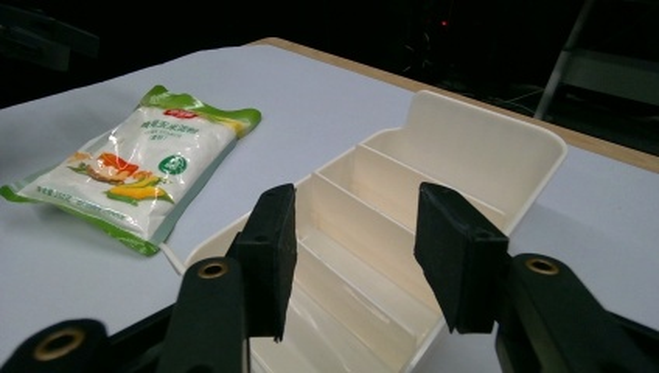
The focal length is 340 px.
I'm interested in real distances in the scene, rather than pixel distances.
<question>Kindly provide the distance between point <243, 135> and point <501, 174>. A rough figure will do.</question>
<answer>278 millimetres</answer>
<question>Of point <215, 215> and point <243, 135>, is the latter farther from the camera? Answer yes or no.</question>
<answer>yes</answer>
<question>So is point <300, 168> further from the camera than 200 millimetres, would you say? Answer yes or no.</question>
<answer>yes</answer>
<question>Compute the depth of point <501, 174> in camera coordinates. A rough figure will do.</question>
<answer>265 millimetres</answer>
<question>Need to know the nearer one: point <90, 274> or point <638, 148>.</question>
<answer>point <90, 274></answer>
